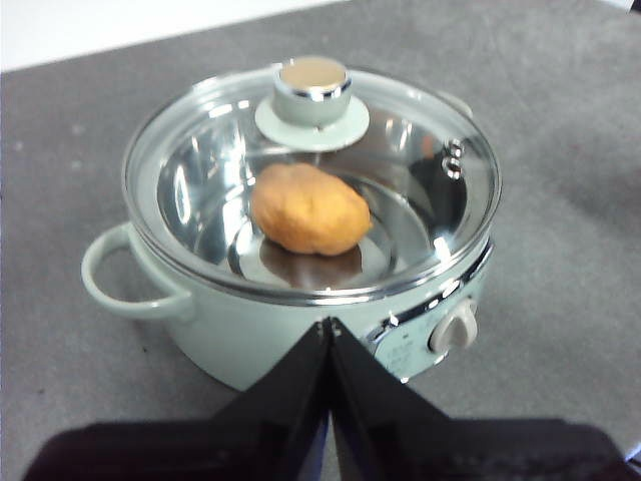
Turned a quarter turn counterclockwise, would the orange-brown oval potato sit above the lid in the picture?
A. yes B. no
Answer:
B. no
If I want to set a napkin beside the lid on the side away from the orange-brown oval potato, which side of the lid is that in the image, right or left?
A. left B. right
Answer:
B. right
Suppose the robot's fingers can barely span the orange-brown oval potato. Would they span the lid?
A. no B. yes
Answer:
A. no
To describe the lid compared to the orange-brown oval potato in real life, which word is inaccurate, smaller or bigger?
A. smaller B. bigger
Answer:
A. smaller
